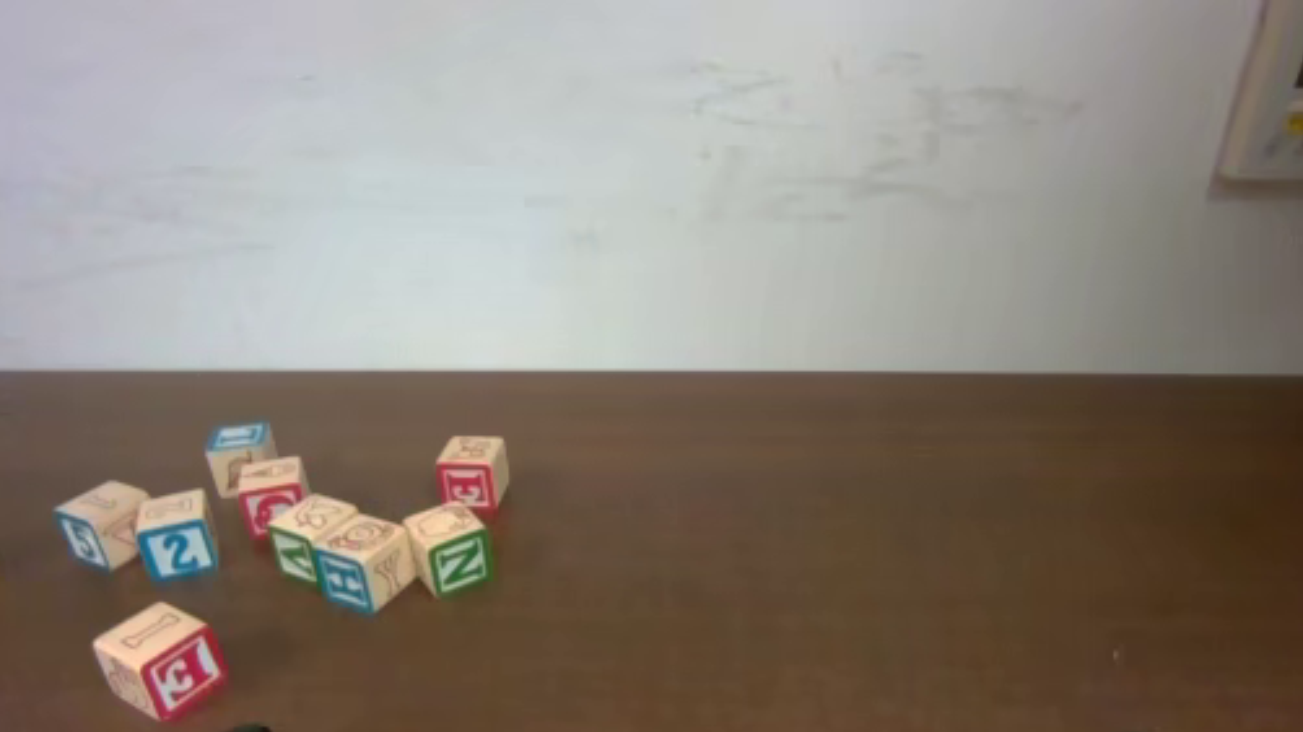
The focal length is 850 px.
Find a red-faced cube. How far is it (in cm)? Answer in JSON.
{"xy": [157, 650], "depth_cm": 32.3}
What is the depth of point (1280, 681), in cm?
34.6
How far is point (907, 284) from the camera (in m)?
0.592
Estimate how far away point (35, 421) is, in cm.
57.0
